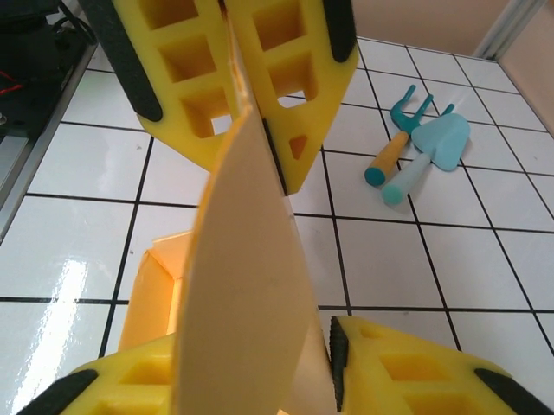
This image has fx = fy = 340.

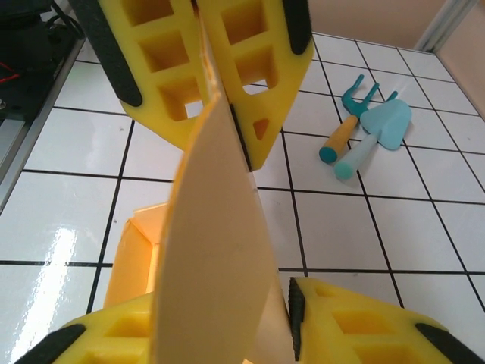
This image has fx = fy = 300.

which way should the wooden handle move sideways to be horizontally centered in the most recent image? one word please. Left
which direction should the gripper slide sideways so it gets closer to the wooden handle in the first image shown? Right
